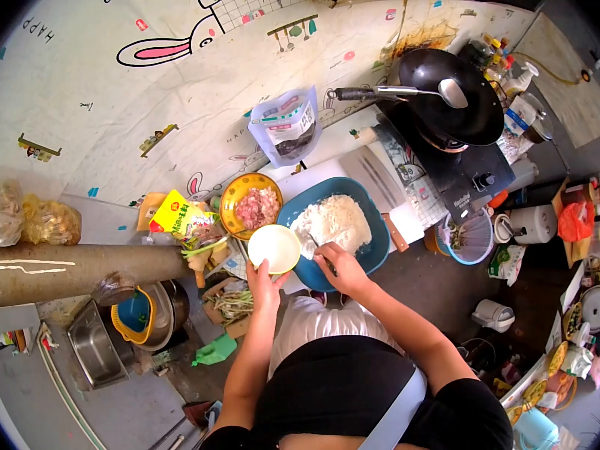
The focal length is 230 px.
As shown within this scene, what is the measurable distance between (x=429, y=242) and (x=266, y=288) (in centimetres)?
106.4

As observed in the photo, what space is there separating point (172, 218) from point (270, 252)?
10.48 inches

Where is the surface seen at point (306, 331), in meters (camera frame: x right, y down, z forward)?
(0.012, 0.206, 0.418)

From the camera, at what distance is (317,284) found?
1.908 feet

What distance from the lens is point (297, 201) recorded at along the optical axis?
1.975 ft

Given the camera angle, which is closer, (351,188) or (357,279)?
(357,279)

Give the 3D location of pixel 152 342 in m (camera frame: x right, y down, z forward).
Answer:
(-0.711, 0.549, 0.835)

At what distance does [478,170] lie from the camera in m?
0.536

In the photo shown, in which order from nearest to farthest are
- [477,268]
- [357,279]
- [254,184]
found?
[357,279] → [254,184] → [477,268]

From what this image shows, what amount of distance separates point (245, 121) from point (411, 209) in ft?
1.677

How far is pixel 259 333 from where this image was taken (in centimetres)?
38.8

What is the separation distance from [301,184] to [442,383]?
1.918ft

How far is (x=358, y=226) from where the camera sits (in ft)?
2.056

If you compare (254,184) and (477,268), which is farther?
(477,268)

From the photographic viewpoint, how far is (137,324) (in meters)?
0.780

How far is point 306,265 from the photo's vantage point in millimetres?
607

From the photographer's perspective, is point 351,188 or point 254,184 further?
point 254,184

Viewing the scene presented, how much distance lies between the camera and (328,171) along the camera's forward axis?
2.200 ft

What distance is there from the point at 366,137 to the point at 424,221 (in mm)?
315

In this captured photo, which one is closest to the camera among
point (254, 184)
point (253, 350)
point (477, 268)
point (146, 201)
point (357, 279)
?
point (253, 350)

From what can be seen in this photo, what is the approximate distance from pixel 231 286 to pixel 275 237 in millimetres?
823

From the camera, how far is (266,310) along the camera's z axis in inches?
16.23

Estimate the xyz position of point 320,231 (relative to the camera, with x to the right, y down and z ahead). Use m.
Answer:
(0.055, 0.016, 0.622)
